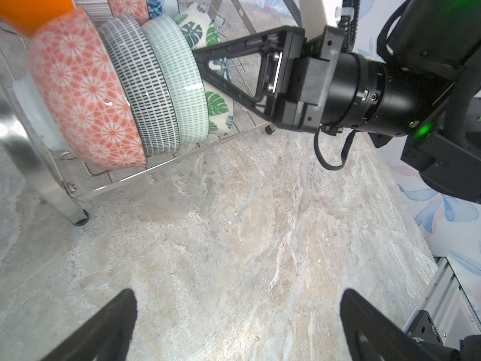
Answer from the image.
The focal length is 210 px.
what's the side-to-side gap from the fingers to the green-dashed bowl @ (178, 91)
Answer in centimetres.
4.6 left
What side-to-side motion aligns the claw with the dish rack @ (1, 104) in centimetres?
11.8 left
To point my fingers straight at the green-dashed bowl @ (178, 91), up or down in my image?
up
if the hand moves 5 centimetres straight ahead, does it still fall short of the green-dashed bowl @ (178, 91)
True or false?
True.
What is the forward (approach-axis) distance from the jaw tips to the dish rack @ (1, 104) in centimetres?
5.0
